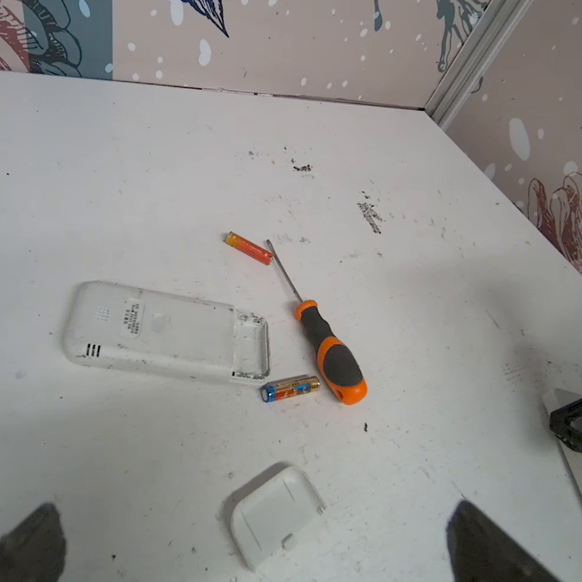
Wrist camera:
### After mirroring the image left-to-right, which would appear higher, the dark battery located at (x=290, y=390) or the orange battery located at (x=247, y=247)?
the orange battery

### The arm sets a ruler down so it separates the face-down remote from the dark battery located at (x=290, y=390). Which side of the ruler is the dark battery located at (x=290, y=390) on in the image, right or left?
right

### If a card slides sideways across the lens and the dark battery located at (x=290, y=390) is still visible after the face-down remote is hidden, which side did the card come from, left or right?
left

